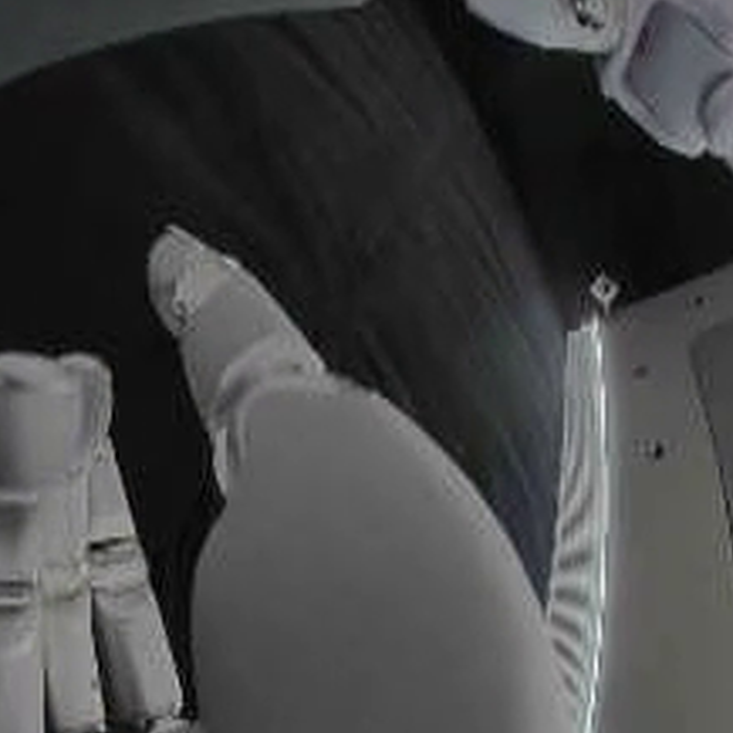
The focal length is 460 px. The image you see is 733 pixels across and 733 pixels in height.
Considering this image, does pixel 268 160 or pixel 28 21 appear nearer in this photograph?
pixel 28 21

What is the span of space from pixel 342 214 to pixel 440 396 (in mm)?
532

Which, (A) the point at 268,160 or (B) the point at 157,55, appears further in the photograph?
(A) the point at 268,160

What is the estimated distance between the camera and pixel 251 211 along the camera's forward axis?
0.929 m

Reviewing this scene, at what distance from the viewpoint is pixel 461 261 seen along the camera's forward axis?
185.8cm

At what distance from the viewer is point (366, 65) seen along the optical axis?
5.345ft

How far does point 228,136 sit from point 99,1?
0.731 m

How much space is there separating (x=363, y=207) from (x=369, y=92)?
0.495m

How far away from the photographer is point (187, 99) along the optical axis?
85.6cm

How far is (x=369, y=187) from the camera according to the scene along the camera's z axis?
1.382 m

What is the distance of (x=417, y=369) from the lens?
1350 mm

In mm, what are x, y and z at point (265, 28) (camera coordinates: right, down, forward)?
(-219, -762, 1162)

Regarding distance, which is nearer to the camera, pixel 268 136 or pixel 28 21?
pixel 28 21

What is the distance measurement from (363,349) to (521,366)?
136.1cm

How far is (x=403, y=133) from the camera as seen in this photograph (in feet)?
5.644

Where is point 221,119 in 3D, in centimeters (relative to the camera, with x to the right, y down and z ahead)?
(-28.3, -43.9, 92.2)

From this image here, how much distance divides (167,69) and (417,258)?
90.9 centimetres

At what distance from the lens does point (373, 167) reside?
56.40 inches

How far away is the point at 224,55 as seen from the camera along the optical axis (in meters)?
0.991

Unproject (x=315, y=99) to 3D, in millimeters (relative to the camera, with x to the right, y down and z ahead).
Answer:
(-107, -614, 1264)

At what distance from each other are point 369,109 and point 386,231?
1.318ft

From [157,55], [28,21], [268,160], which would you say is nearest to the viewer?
[28,21]

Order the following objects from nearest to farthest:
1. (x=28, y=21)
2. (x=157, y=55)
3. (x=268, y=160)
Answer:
(x=28, y=21)
(x=157, y=55)
(x=268, y=160)
